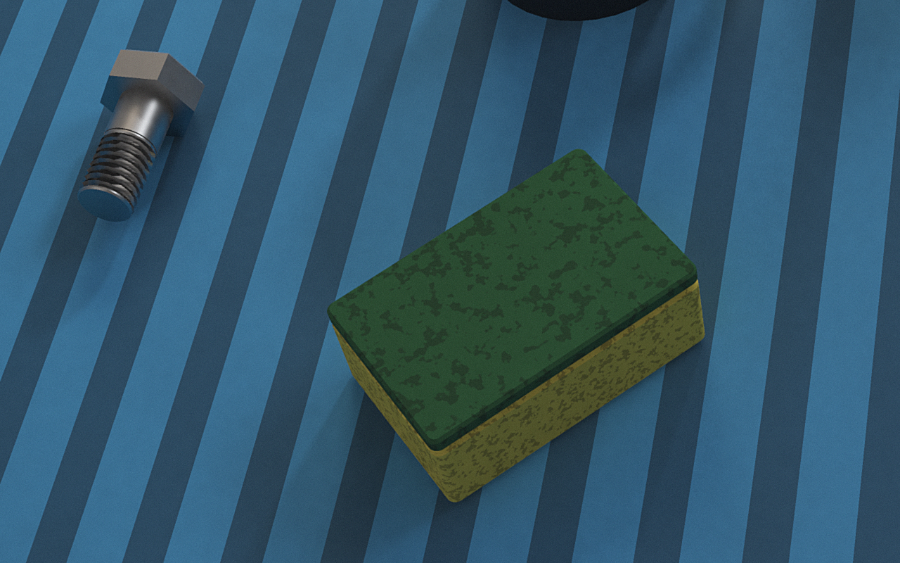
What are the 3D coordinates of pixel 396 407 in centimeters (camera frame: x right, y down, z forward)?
(-1.6, 3.7, 57.7)

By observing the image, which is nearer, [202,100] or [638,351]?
[638,351]

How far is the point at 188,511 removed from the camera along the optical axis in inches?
23.78

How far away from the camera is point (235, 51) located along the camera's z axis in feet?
2.334

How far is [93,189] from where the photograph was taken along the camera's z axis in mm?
653

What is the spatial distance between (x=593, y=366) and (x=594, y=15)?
6.33 inches

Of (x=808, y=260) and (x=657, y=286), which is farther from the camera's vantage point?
(x=808, y=260)

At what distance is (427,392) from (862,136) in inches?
6.95

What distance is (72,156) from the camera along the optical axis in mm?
696

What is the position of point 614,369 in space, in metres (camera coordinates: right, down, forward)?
(0.049, 0.026, 0.587)

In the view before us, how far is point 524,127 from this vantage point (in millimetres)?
667

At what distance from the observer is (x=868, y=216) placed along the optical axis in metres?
0.622

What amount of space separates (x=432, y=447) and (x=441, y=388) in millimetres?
18

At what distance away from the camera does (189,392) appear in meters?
0.629

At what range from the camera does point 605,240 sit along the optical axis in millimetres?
588

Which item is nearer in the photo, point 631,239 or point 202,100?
point 631,239

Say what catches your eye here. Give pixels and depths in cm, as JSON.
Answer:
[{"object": "sponge", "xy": [519, 322], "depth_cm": 57.7}]

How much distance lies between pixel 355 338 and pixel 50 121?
0.185m
